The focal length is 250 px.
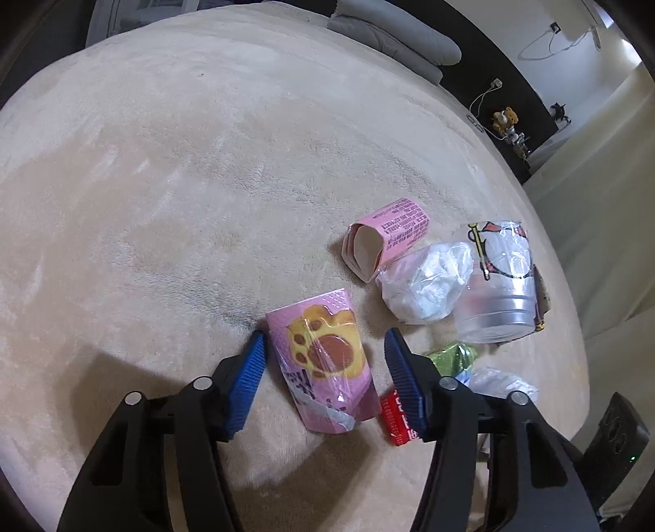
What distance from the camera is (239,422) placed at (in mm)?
72

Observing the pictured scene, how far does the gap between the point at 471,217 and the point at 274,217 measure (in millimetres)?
227

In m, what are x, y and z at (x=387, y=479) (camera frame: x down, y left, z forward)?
(0.119, -0.034, 0.107)

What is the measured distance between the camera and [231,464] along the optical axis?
0.261ft

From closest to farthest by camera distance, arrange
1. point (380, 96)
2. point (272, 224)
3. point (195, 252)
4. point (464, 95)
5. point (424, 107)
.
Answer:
point (195, 252) → point (272, 224) → point (380, 96) → point (424, 107) → point (464, 95)

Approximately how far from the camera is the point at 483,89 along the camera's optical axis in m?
1.190

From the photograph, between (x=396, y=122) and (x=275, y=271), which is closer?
(x=275, y=271)

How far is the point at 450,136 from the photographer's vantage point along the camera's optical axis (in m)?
0.382

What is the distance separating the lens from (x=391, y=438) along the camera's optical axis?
11.9 centimetres

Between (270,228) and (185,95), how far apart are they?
13.5 centimetres

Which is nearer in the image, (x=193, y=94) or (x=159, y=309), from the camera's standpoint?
(x=159, y=309)

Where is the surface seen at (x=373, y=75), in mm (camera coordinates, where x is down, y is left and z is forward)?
(-388, -87, 380)

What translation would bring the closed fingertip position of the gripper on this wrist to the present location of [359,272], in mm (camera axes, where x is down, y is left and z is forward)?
(-35, -18, 16)

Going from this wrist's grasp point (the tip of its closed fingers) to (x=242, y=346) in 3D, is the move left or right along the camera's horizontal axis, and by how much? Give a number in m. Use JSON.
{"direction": "left", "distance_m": 0.038}

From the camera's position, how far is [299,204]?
0.150m

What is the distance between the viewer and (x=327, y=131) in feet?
0.606

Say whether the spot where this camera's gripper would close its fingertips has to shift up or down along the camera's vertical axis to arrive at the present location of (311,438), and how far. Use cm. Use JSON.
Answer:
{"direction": "down", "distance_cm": 4.4}

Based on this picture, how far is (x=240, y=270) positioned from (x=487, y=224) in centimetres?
15.2

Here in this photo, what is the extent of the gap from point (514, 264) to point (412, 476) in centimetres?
14.8

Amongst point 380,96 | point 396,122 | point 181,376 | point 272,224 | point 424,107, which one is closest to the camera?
point 181,376

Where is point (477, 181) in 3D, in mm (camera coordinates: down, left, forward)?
(-146, -237, 334)

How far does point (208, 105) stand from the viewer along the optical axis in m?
0.139

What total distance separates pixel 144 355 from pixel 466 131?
66.4 centimetres

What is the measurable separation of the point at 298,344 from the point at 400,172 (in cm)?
18.4

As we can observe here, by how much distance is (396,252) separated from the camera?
0.141 metres

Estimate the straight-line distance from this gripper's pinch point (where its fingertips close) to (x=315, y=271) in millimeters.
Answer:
37

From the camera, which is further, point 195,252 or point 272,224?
point 272,224
